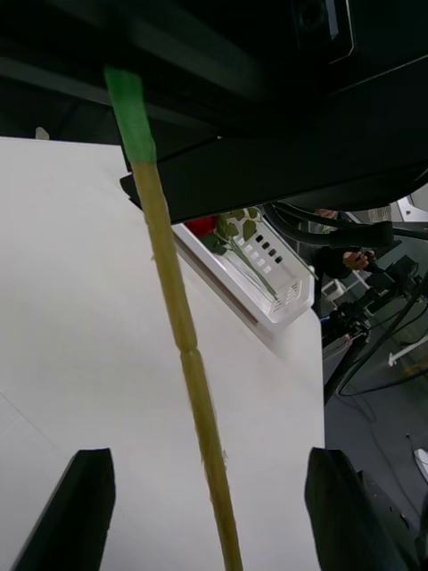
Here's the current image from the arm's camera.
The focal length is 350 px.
Question: Identify whichever of the point at (382,285) and the point at (141,553) lies farther from the camera.
Answer: The point at (382,285).

Question: Tell me if the point at (29,520) is farther away than the point at (328,359).
Answer: Nope.

Question: depth of the point at (194,549)
No need to be exact.
Answer: 32cm.

Question: Is the point at (185,412) nearer to the camera than the point at (94,225), or the other way round?
Answer: The point at (185,412).

Question: The point at (185,412) is how far from the point at (382,285)? No need to be exact.
Answer: 91cm.

Question: how far is it the point at (141,553) to the point at (328,359)
No need to be exact.
Answer: 111cm.

Question: Estimate the distance that separates the point at (194,549) and the point at (94,225). No need to be exact.
Answer: 44cm.

